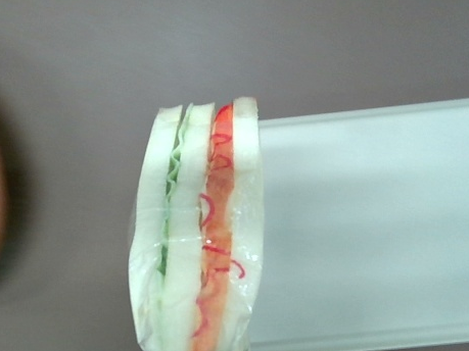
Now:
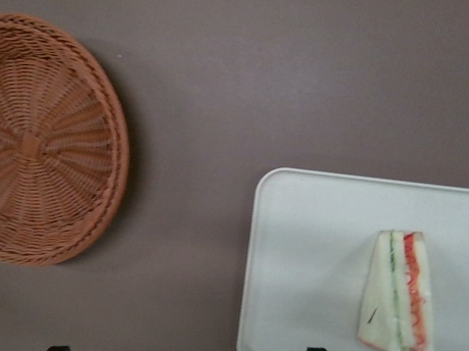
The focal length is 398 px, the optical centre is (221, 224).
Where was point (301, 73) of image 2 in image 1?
[183, 10]
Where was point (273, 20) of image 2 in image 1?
out of view
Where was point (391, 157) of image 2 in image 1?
[310, 89]
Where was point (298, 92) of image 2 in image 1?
[185, 34]
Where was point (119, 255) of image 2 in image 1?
[29, 277]
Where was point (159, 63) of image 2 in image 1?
[7, 33]
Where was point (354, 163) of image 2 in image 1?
[270, 105]
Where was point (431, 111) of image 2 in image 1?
[342, 24]
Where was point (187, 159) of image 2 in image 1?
[76, 145]
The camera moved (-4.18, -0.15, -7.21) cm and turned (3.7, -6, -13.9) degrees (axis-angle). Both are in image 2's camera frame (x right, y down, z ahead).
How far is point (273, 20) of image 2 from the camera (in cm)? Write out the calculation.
Same point in image 1: out of view, so can't triangulate
Depth ~ 44.2 cm
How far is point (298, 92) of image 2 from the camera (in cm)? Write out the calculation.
Same point in image 1: (185, 34)
Lens distortion: small
Without the rotation = (185, 34) rotated by (-3.7, 6, 13.9) degrees = (269, 66)
Shift in x = 269 - 298 = -29 px
Pixels from centre = 269 - 221 = 48 px
Depth = (focal length * move right - pixels from centre * move ahead) / shift = (398 * (-4.18) - 48 * (-7.21)) / (-29) = (-1663.64 - (-346.08)) / (-29) = -1317.56 / (-29) = 45.4 cm
